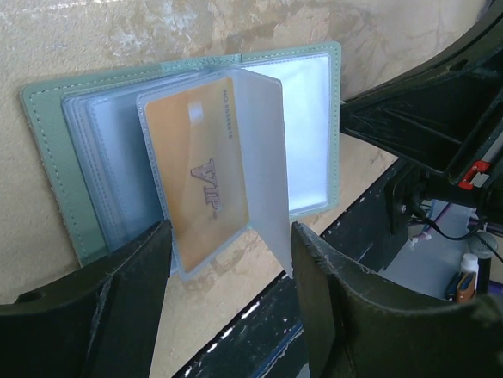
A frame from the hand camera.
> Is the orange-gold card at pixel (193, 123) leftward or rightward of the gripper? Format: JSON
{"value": "left"}
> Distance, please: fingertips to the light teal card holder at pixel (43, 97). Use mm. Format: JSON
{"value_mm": 90}
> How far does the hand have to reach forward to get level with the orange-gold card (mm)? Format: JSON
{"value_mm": 36}
